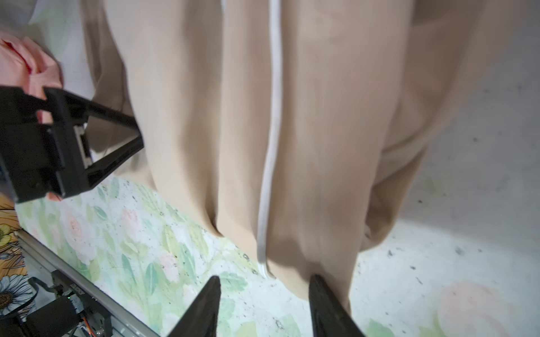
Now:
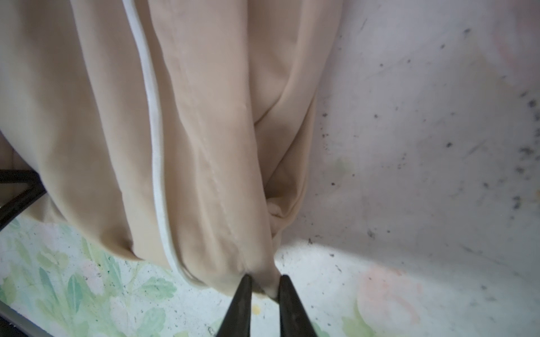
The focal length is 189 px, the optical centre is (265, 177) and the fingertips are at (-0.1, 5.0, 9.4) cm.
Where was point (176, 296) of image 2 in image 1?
[247, 290]
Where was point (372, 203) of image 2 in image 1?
[462, 222]
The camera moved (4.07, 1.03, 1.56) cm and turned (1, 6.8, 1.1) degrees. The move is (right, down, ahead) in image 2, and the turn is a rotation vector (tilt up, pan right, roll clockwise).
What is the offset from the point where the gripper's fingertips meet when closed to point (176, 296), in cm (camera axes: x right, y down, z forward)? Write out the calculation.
Match in image 1: (247, 290)
Lens distortion: small
Without the rotation = (247, 290) rotated by (-1, -6.8, -1.1) degrees = (226, 297)
Disparity in x = 226 - 176 = 50 px
Pixels from centre = 226 - 265 = -39 px
Depth = (focal length × move right - pixels from centre × move ahead) / disparity = (189 × 4.07 - (-39) × 1.56) / 50 = (769.23 - (-60.84)) / 50 = 830.07 / 50 = 16.6 cm
Right of the camera ≈ -7.8 cm
Down from the camera ≈ 9.7 cm
Offset = (right, down, depth) - fingertips = (-7.8, 9.7, 16.6) - (-0.1, 5.0, 9.4) = (-7.7, 4.7, 7.2) cm
Would closing now pinch that exact spot? no
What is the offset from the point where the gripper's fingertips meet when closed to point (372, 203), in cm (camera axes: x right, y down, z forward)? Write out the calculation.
Match in image 1: (462, 222)
Lens distortion: small
Without the rotation = (462, 222) rotated by (-1, -6.8, -1.1) degrees = (422, 217)
Disparity in x = 422 - 372 = 50 px
Pixels from centre = 422 - 265 = 157 px
Depth = (focal length × move right - pixels from centre × move ahead) / disparity = (189 × 4.07 - 157 × 1.56) / 50 = (769.23 - 244.92) / 50 = 524.31 / 50 = 10.5 cm
Right of the camera ≈ 6.0 cm
Down from the camera ≈ 1.3 cm
Offset = (right, down, depth) - fingertips = (6.0, 1.3, 10.5) - (-0.1, 5.0, 9.4) = (6.1, -3.7, 1.1) cm
Would closing now pinch that exact spot? no
